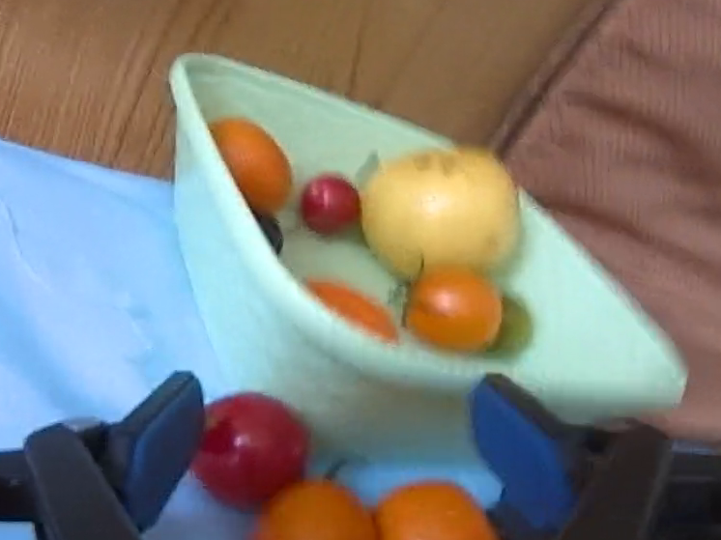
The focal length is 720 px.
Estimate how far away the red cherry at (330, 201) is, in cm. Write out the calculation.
True span ≈ 2.5 cm
Edge pixels: (330, 173), (330, 235)
Span in pixels = 235 - 173 = 62 px
Depth = focal length · true span / span in pixels = 720 · 2.5 / 62 = 29.0 cm
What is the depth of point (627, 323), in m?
0.259
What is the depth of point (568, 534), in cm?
7.1
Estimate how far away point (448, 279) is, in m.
0.262
